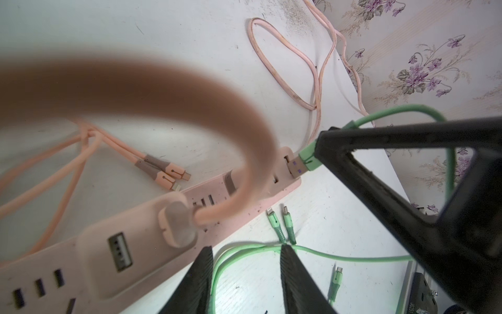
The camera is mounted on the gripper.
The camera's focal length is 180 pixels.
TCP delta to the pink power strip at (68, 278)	3.5 in left; 0.1 in down; 0.4 in back.
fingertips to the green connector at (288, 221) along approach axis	3.3 in.
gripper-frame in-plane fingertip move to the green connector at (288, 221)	1.8 in right; 2.6 in down.
